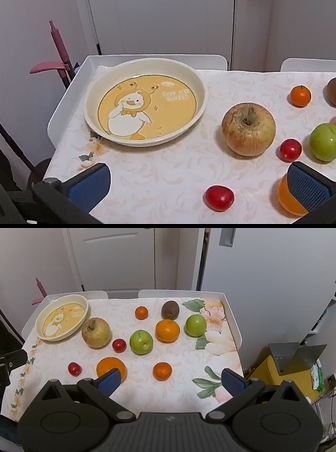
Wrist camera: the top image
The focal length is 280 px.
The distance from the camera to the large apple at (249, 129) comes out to 34.1 cm.
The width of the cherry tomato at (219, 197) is 3.5 cm.
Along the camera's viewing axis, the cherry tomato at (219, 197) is 30.7 cm out.
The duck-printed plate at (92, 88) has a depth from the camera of 43.4 cm.
